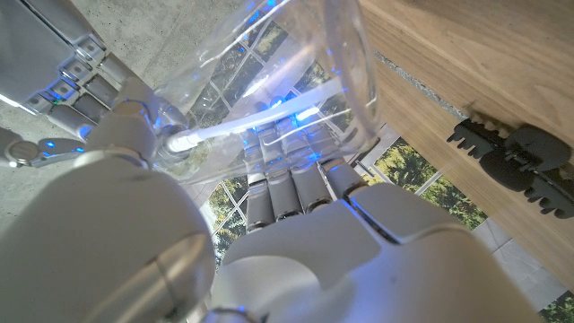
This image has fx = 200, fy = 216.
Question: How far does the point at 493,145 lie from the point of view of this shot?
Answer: 18.6 centimeters.

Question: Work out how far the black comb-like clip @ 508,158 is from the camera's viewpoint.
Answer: 17.8 centimeters.

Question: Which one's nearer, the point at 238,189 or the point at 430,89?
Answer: The point at 430,89.

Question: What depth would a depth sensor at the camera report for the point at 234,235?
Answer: 68.6 centimeters.

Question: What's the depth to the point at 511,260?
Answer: 39.4 centimeters.

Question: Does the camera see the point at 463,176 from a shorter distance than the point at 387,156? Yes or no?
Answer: Yes.

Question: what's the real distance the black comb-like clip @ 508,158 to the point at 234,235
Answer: 66.4 centimeters.

